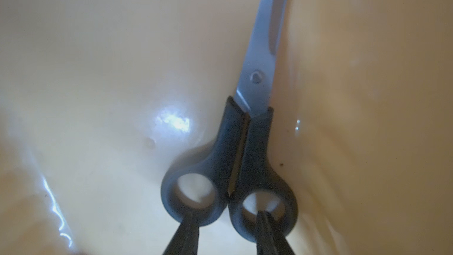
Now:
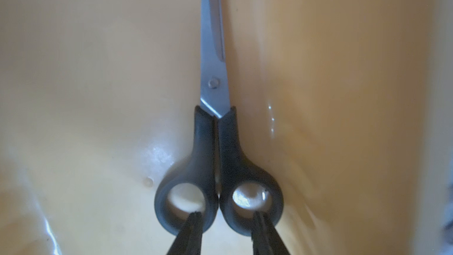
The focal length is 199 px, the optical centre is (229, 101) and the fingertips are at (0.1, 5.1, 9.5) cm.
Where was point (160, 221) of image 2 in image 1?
[165, 204]
